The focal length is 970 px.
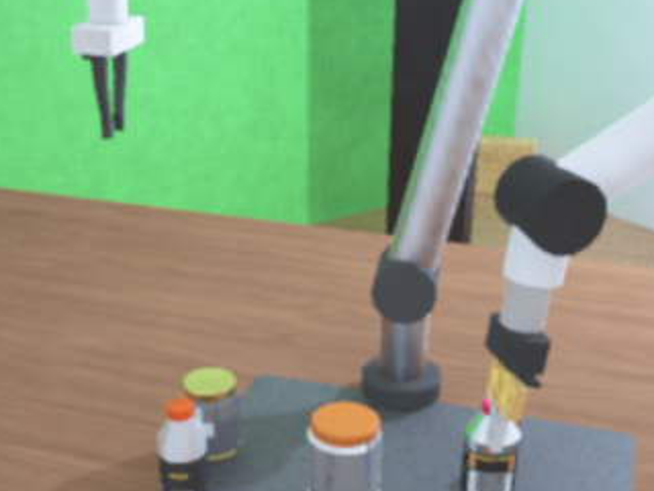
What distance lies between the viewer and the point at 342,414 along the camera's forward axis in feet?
3.585

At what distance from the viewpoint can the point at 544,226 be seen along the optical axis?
848 millimetres

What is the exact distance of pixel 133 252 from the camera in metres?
1.846

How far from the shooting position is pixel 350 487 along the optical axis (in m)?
1.069

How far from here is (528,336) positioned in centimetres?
90.1

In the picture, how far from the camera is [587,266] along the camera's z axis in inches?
70.61

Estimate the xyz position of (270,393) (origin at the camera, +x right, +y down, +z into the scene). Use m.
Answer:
(-0.079, 0.210, 1.353)

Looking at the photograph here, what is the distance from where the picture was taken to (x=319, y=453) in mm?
1064

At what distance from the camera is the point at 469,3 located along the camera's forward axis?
3.753 feet

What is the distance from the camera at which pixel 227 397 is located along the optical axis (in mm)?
1165

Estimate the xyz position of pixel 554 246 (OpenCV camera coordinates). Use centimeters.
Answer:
(19.9, 0.2, 85.8)
